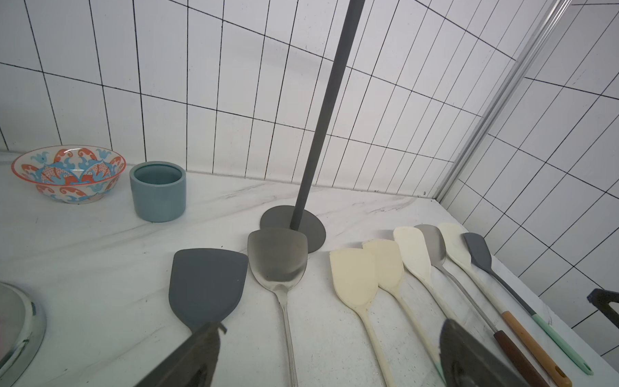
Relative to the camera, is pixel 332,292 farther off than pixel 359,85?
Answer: no
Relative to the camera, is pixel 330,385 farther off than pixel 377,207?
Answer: no
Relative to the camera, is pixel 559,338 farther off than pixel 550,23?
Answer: no
